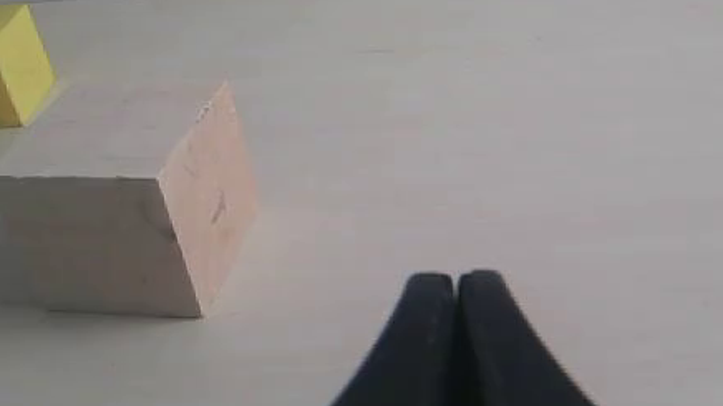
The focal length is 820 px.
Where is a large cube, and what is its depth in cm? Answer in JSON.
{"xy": [125, 196], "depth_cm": 32.7}
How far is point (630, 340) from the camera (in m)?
0.325
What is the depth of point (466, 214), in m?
0.398
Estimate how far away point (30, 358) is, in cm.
34.1
